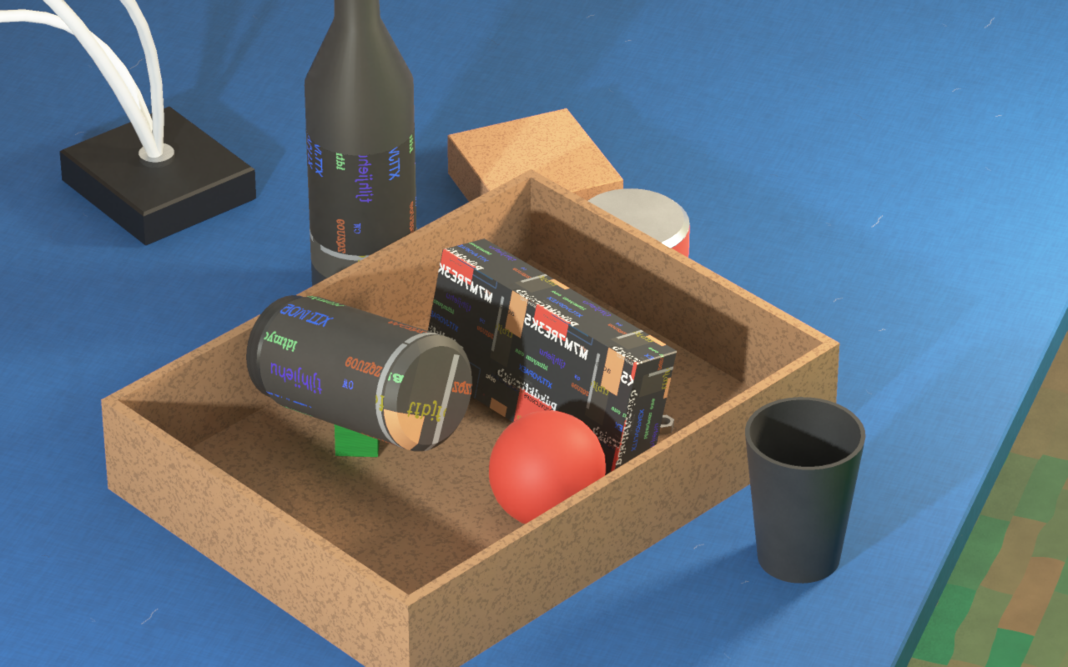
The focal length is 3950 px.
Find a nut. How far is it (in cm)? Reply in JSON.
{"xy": [667, 425], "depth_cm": 271.6}
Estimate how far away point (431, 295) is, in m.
2.825
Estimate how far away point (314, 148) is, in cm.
275.2
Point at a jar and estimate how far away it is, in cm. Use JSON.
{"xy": [360, 371], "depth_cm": 259.4}
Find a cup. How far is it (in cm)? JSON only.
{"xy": [802, 484], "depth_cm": 253.3}
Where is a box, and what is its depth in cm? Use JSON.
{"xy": [551, 349], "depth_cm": 267.4}
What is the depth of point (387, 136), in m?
2.733
